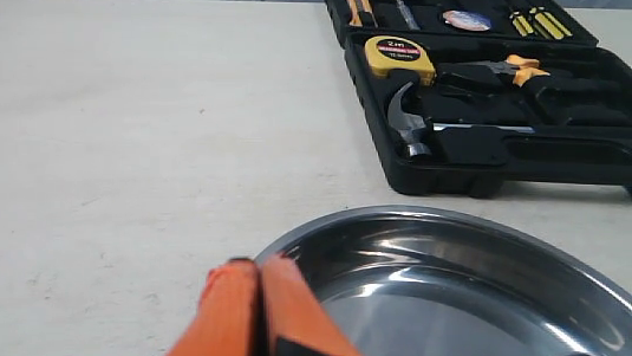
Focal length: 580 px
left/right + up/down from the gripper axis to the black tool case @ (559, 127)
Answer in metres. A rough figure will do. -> 0.24 metres to the right, 0.08 metres down
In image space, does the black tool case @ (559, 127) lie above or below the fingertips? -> Above
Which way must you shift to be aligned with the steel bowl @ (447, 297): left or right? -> Right
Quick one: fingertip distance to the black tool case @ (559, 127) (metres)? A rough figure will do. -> 0.42 metres
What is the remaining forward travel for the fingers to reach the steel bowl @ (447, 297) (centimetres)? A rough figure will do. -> 18 centimetres
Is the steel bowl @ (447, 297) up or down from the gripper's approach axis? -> Down
